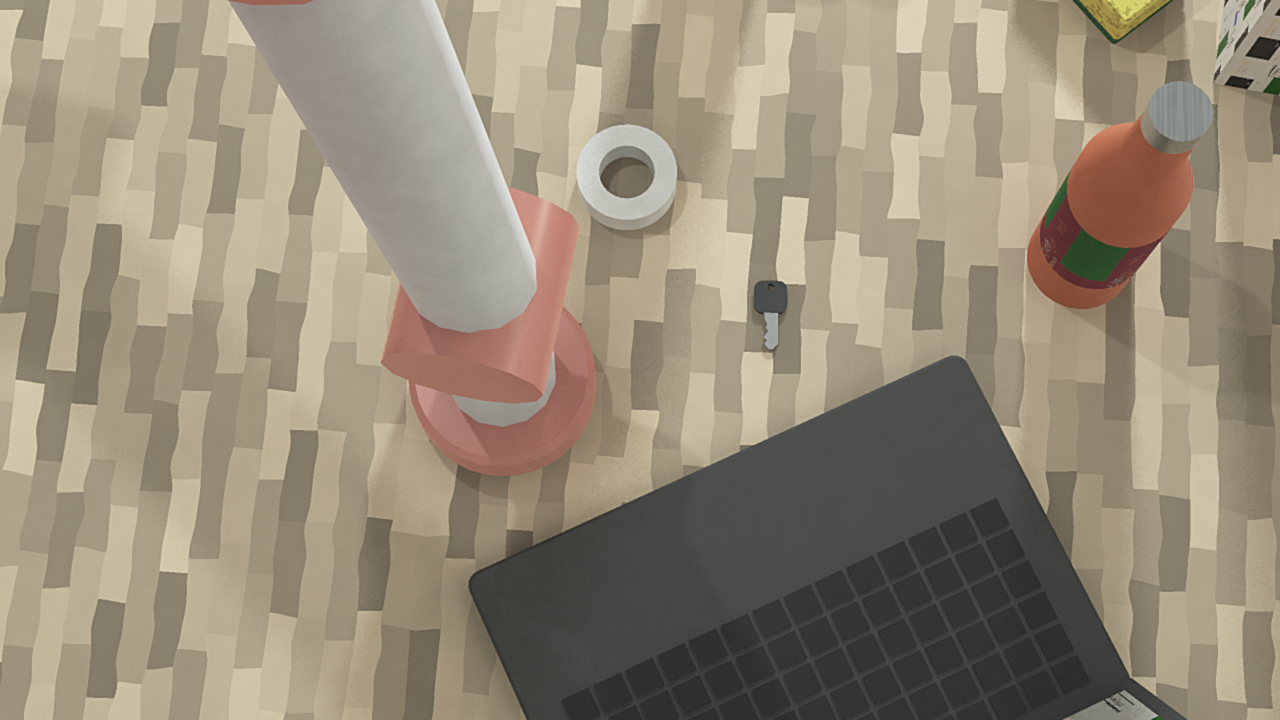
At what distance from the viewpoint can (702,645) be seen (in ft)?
3.685

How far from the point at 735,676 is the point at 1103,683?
199mm

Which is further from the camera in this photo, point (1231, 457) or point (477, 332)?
point (1231, 457)

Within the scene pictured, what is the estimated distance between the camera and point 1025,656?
1122mm

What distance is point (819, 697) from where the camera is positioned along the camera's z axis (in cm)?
111.6

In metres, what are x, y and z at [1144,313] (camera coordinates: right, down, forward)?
(0.288, -0.027, 1.184)

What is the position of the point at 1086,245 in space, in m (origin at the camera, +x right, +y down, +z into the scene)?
(0.234, -0.060, 1.089)

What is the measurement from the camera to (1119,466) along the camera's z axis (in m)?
1.162

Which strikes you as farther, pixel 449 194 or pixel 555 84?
pixel 555 84

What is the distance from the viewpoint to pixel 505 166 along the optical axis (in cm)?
120.6

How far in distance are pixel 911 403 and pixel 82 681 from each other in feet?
1.577

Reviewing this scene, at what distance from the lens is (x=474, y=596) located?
1.131 meters

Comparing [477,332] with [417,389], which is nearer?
[477,332]

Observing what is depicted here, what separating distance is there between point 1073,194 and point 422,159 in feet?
1.445

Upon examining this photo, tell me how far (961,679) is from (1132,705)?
91 millimetres

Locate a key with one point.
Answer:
[770, 307]

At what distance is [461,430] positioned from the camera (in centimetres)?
113.0

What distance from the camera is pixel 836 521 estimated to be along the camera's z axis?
1.141m
